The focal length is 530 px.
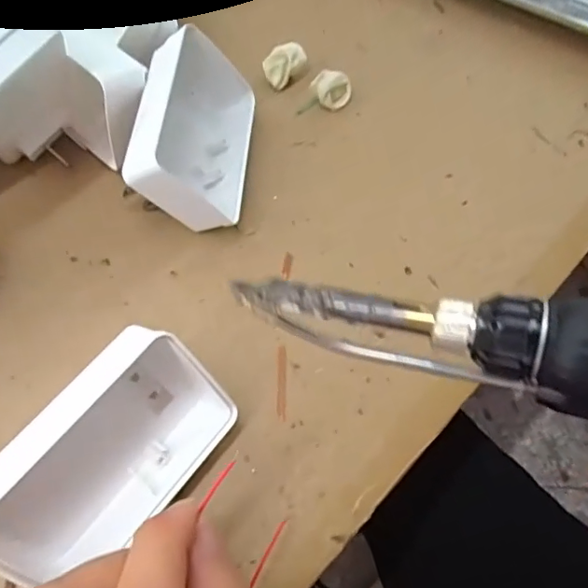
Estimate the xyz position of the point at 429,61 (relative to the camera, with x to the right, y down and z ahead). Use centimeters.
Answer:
(8.6, -14.7, 33.1)

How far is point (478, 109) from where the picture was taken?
0.31m

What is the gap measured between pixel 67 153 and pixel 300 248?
0.14 metres

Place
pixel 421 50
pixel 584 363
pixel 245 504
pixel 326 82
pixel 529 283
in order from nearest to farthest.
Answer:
pixel 584 363, pixel 245 504, pixel 529 283, pixel 326 82, pixel 421 50

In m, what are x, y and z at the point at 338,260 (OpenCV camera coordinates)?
(0.022, -0.017, 0.266)

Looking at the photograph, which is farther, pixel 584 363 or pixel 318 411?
pixel 318 411

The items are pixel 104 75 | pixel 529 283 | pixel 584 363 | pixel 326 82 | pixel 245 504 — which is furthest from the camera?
pixel 326 82

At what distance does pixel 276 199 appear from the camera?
0.28 metres

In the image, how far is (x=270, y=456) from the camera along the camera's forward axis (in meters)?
0.22

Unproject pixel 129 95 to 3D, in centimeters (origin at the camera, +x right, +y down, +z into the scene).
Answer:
(-7.8, -9.4, 25.0)

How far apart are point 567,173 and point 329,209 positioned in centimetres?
13.7

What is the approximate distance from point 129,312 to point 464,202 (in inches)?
7.20

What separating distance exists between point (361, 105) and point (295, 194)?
0.07 metres

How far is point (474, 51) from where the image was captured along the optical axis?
336mm

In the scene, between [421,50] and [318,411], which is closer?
[318,411]

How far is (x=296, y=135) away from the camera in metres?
0.30

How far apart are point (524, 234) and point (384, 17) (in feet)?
0.58

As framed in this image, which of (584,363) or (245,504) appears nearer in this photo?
(584,363)

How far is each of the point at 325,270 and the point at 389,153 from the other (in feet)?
0.27

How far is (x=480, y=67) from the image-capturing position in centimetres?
32.9

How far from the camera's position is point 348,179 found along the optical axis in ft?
0.94

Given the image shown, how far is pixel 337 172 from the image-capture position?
288 mm

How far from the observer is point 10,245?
26.3 centimetres
